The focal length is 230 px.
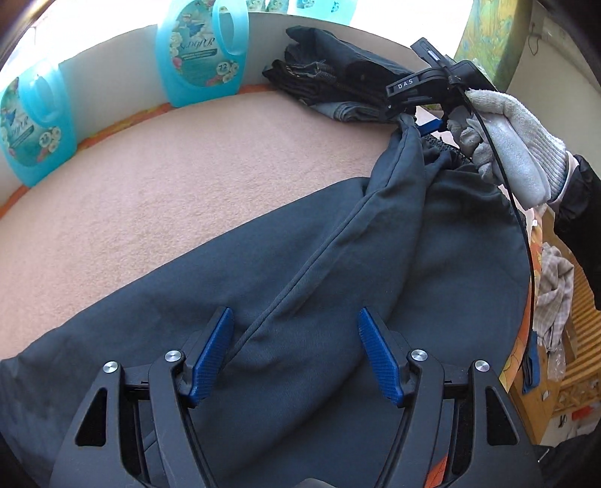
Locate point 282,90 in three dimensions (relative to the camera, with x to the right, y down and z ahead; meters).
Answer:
(-0.029, -0.317, 0.383)

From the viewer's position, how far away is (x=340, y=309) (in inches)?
4.62

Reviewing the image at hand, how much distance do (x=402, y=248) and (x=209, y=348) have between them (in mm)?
126

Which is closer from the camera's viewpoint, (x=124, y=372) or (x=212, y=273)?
(x=124, y=372)

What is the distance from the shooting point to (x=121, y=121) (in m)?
0.288

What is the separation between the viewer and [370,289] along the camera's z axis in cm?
12.6

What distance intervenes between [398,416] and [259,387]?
7.9cm

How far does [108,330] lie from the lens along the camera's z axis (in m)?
0.098

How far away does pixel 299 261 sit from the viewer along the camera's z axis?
14.3 cm

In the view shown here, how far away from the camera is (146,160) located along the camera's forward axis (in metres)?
0.216

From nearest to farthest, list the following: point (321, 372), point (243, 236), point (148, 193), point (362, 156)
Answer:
point (321, 372)
point (243, 236)
point (148, 193)
point (362, 156)

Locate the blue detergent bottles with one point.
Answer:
[203,53]

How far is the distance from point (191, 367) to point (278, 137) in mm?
266

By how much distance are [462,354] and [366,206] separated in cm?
12.2

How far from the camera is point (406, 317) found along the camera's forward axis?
5.34 inches

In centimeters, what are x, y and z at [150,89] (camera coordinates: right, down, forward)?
(-27.4, -30.0, 28.8)

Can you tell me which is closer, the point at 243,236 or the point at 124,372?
the point at 124,372

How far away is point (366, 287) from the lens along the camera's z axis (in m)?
0.126
